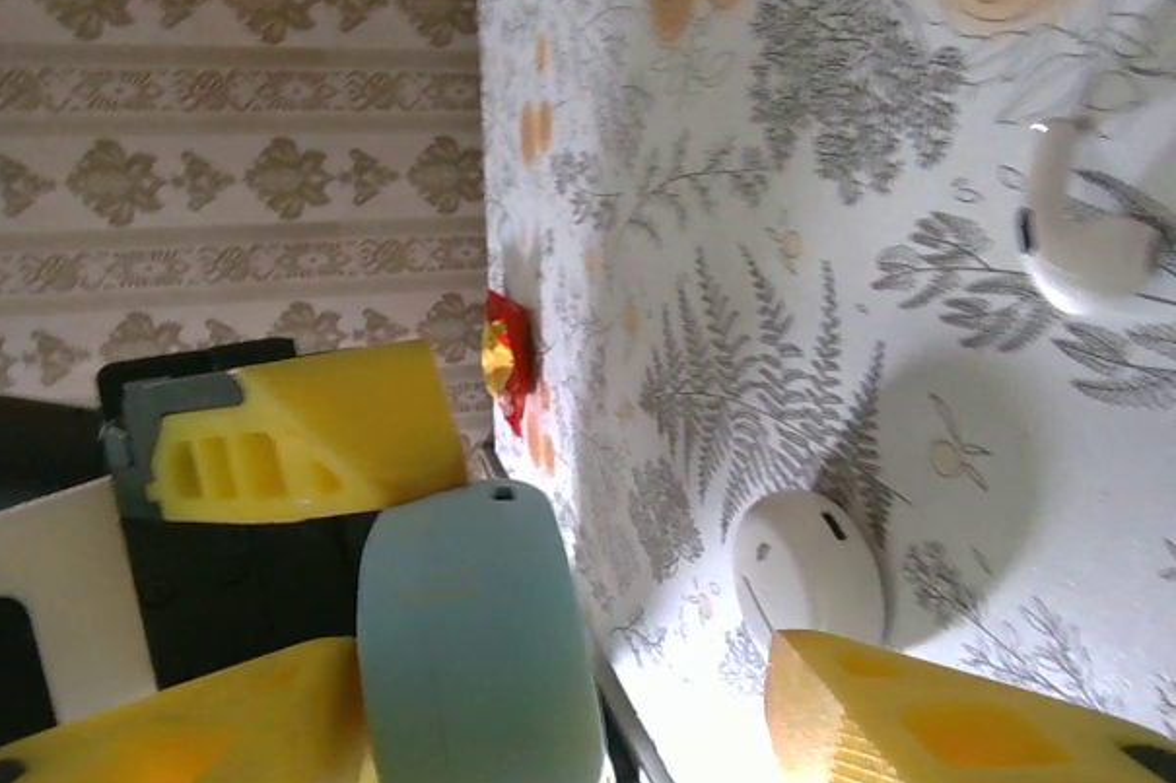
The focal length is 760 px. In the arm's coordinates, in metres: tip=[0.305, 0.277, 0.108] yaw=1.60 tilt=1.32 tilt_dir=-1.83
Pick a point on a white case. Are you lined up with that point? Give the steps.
White case: at (809, 572)
Spot straight below the gripper: (569, 669)
Offset right in the image: about -0.066 m (measured in the arm's xy plane; from this camera angle, the point appears right of the landing spot)
Offset up in the image: about -0.024 m (measured in the arm's xy plane; from this camera angle, the point appears above the landing spot)
Image right, in the arm's axes = (cos(yaw), sin(yaw)) = (cos(1.60), sin(1.60)) = (-0.029, 1.000)
Image up, in the arm's axes = (-sin(yaw), cos(yaw)) = (-1.000, -0.029)
Move = offset right * image right + offset up * image up = -0.066 * (-0.029, 1.000) + (-0.024) * (-1.000, -0.029) = (0.026, -0.065) m
Goal = tip + move = (0.305, 0.277) + (0.026, -0.065) = (0.331, 0.212) m
Distance to move = sqrt(0.026^2 + (-0.065)^2) = 0.070 m
Lined up (within 0.02 m)? 0.070 >= 0.02, so no
